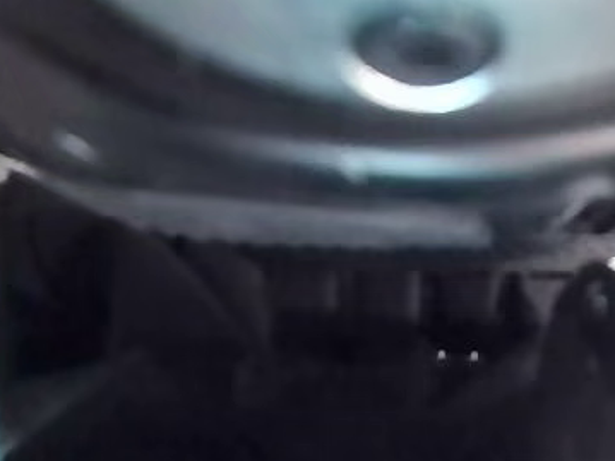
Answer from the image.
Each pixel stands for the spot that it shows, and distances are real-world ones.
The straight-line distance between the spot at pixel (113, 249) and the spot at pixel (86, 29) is 0.063 m.
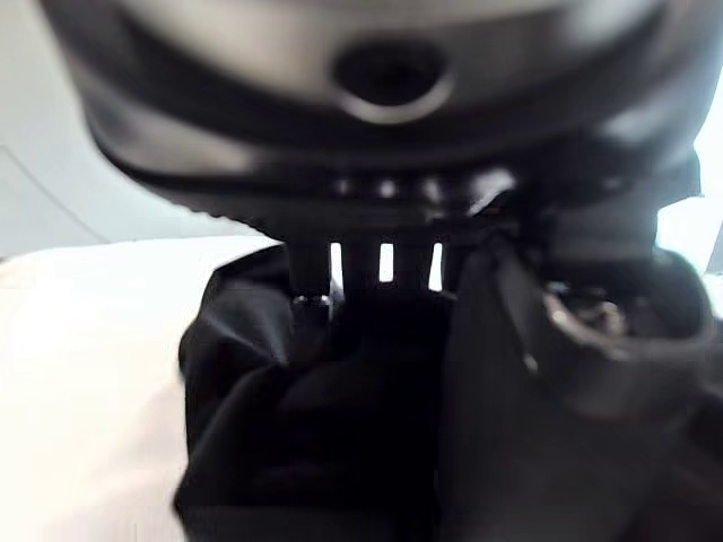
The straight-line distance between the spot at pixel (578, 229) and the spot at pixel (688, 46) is 0.023 m.
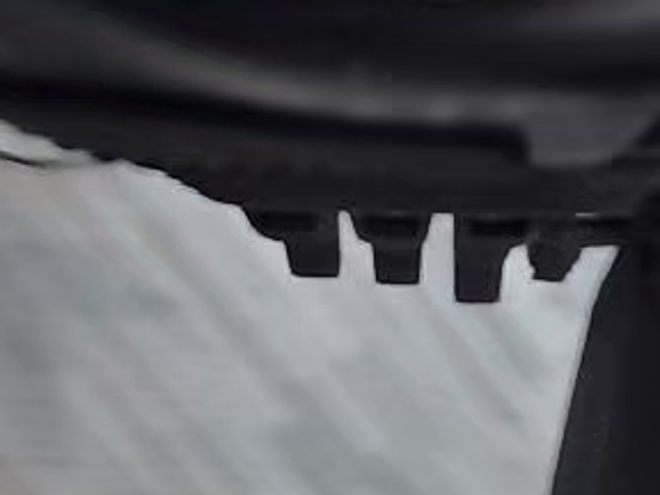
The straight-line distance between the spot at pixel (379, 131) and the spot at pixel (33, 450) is 0.675 m.
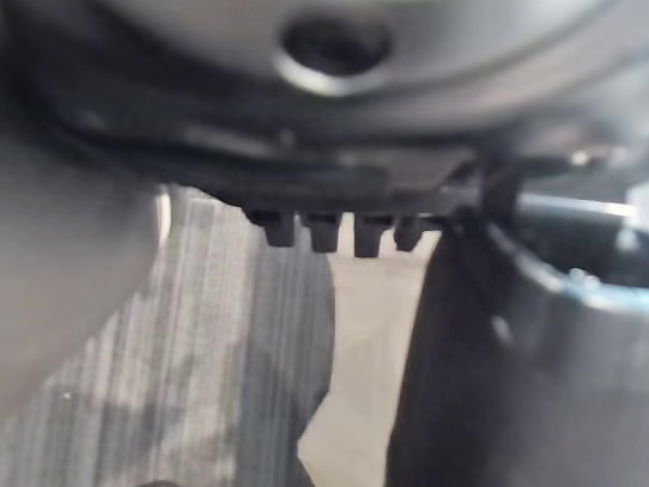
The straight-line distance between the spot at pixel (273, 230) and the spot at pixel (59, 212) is 0.054 m.
